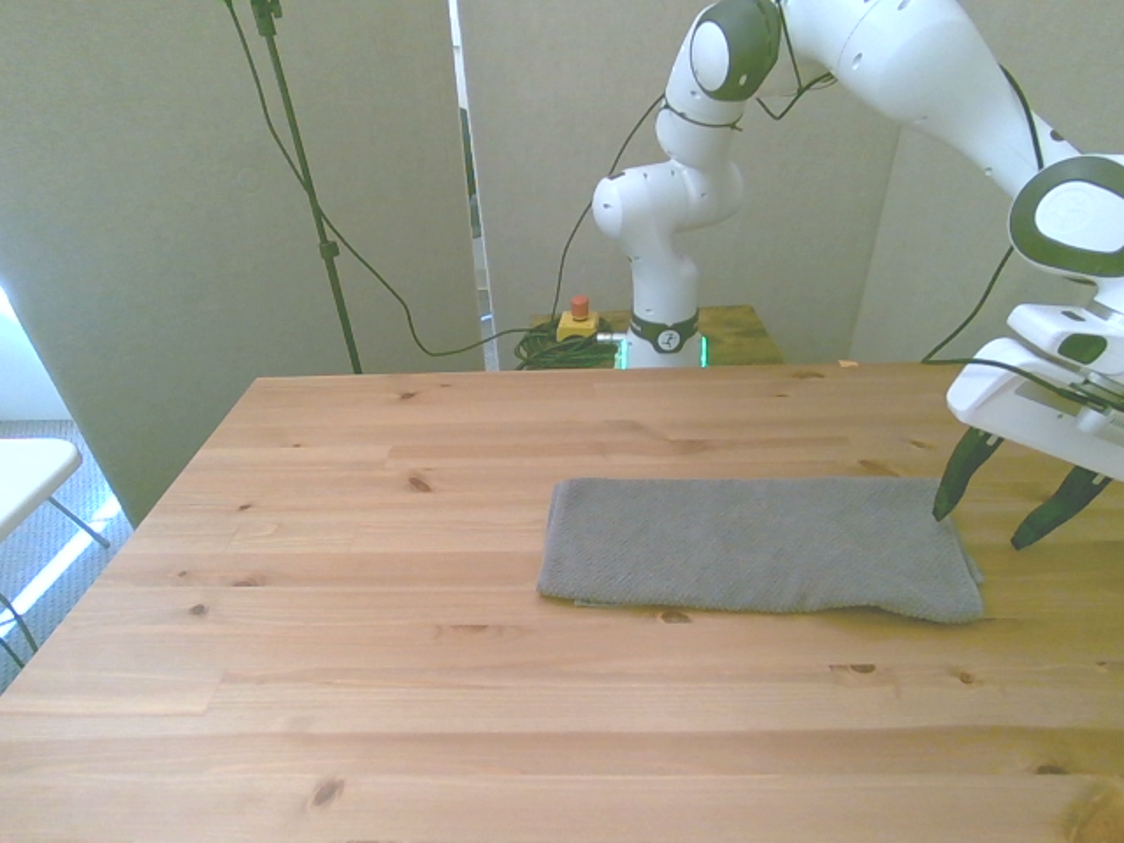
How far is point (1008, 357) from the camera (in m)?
0.551
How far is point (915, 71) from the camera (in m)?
0.625
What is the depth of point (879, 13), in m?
0.627
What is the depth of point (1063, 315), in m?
0.549
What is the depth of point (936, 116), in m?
0.662
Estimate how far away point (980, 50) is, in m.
0.622
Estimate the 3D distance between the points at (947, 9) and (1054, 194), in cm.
20.1
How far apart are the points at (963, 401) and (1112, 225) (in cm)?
16.3
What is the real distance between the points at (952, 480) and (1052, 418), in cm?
9.4
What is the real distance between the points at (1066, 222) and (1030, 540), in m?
0.287
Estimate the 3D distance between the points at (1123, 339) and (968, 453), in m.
0.143
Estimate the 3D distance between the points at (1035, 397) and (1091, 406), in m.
0.049
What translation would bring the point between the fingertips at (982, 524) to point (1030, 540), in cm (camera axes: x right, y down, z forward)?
3.9, 1.3, -0.9
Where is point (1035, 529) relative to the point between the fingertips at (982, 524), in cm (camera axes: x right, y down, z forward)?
4.2, 0.3, -1.1
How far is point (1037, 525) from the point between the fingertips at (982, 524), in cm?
4.5
